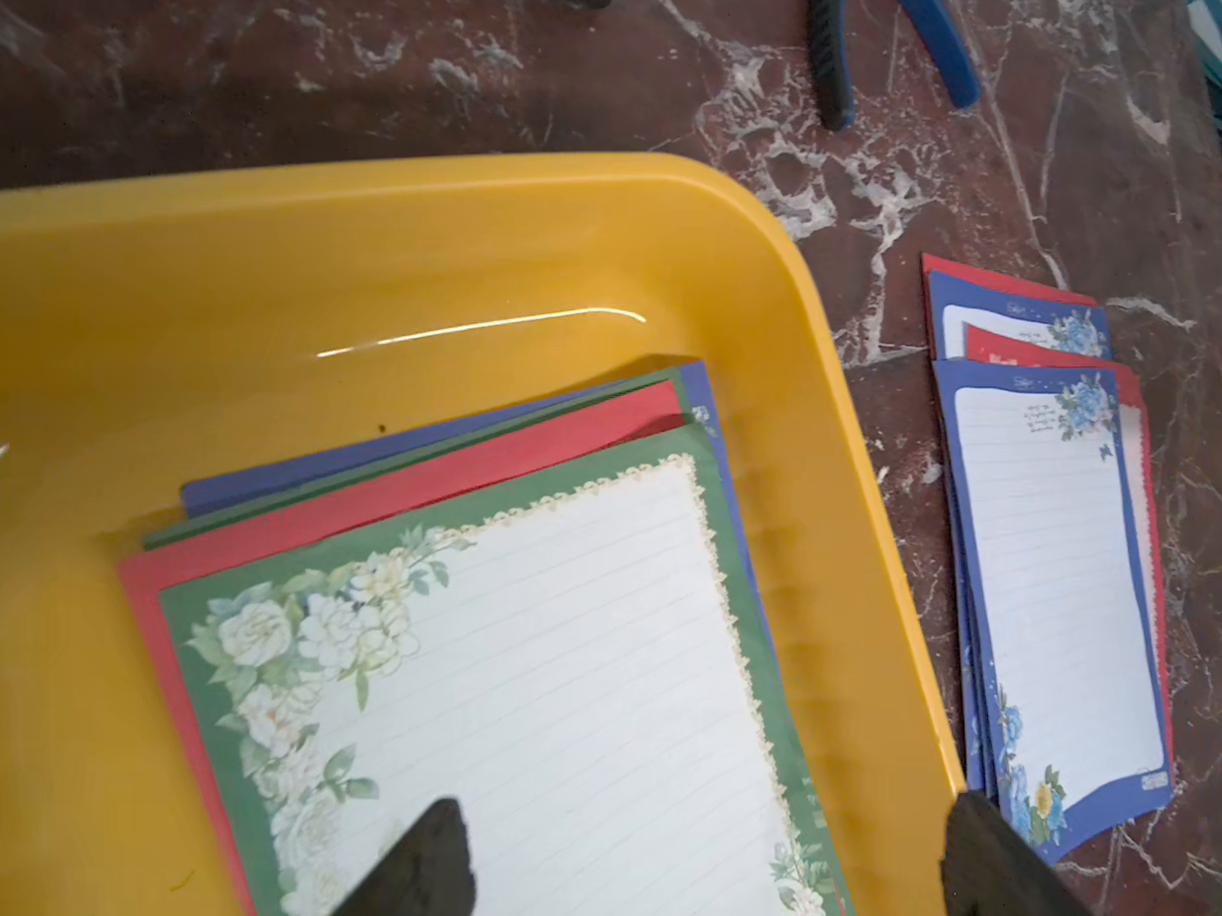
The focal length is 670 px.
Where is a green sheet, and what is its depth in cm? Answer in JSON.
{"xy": [579, 676], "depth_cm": 22.7}
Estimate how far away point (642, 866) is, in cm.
22.9
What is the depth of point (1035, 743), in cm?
35.1
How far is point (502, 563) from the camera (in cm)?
21.9
